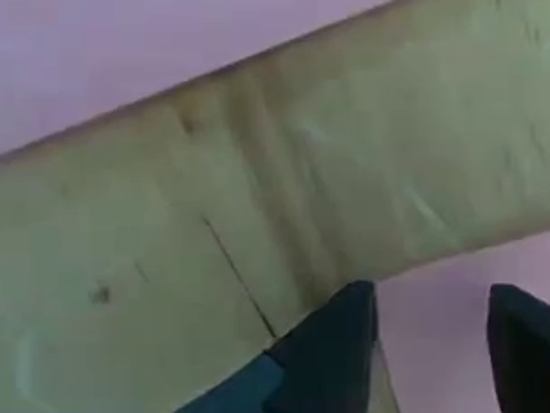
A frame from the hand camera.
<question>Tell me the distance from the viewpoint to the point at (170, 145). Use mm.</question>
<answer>101</answer>
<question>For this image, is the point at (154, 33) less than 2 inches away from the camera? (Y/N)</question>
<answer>N</answer>
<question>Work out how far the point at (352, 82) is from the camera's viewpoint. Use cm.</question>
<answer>10.2</answer>
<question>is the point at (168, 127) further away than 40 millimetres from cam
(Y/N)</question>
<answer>Y</answer>
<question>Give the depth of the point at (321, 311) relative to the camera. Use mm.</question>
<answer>90</answer>
